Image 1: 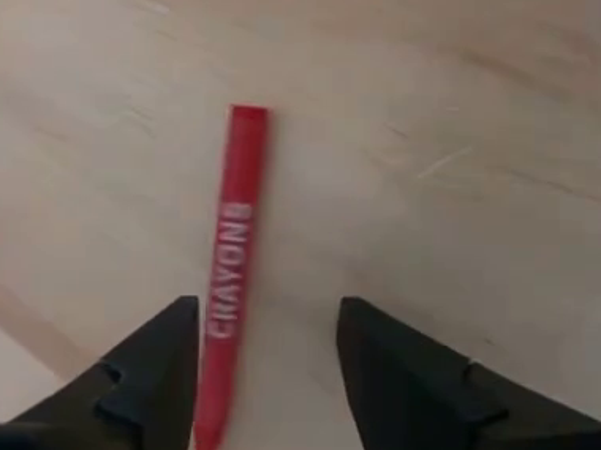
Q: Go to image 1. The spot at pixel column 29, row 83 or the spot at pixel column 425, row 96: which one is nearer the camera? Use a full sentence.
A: From the camera's viewpoint, the closer of the spot at pixel column 29, row 83 and the spot at pixel column 425, row 96 is the spot at pixel column 425, row 96.
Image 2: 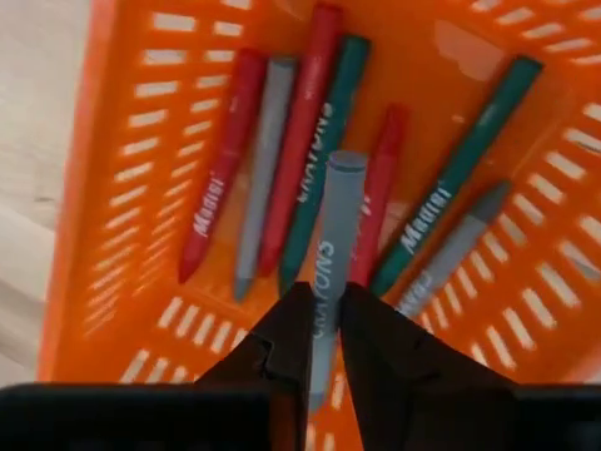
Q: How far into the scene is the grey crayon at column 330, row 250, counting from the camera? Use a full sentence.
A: The grey crayon at column 330, row 250 sits 9.4 cm from the camera.
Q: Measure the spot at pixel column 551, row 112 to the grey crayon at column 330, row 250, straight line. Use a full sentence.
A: The Euclidean distance from the spot at pixel column 551, row 112 to the grey crayon at column 330, row 250 measures 7.4 cm.
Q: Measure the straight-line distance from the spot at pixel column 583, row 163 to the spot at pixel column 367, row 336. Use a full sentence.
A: The real-world distance between the spot at pixel column 583, row 163 and the spot at pixel column 367, row 336 is approximately 7.5 cm.
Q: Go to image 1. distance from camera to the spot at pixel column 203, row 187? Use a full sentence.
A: The spot at pixel column 203, row 187 lies at roughly 9.3 cm from the camera.
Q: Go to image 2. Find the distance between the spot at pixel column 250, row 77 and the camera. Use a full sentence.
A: The spot at pixel column 250, row 77 has a depth from the camera of 11.8 cm.
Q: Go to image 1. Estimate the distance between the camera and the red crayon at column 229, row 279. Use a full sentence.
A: As far as I can tell, the red crayon at column 229, row 279 is 9.3 cm from the camera.
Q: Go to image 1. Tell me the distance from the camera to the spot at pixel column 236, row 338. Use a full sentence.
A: The depth at the spot at pixel column 236, row 338 is 9.7 cm.
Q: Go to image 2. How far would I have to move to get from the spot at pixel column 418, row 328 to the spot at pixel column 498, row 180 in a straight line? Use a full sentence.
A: The spot at pixel column 418, row 328 and the spot at pixel column 498, row 180 are 6.5 cm apart.
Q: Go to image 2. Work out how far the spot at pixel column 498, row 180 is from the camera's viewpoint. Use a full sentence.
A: The distance between the lens and the spot at pixel column 498, row 180 is 12.0 cm.
